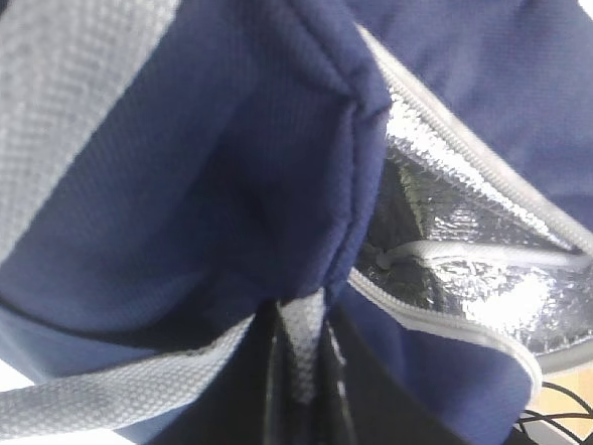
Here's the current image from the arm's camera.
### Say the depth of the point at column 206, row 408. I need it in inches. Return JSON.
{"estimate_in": 2.9}

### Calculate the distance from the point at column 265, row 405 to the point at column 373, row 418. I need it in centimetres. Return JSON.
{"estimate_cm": 1.6}

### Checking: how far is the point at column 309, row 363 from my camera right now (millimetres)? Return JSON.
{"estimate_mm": 99}

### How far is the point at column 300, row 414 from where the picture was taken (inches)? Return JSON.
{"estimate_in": 3.9}

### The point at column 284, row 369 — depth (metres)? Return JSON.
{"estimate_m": 0.086}

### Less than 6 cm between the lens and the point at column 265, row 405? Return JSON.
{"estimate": false}

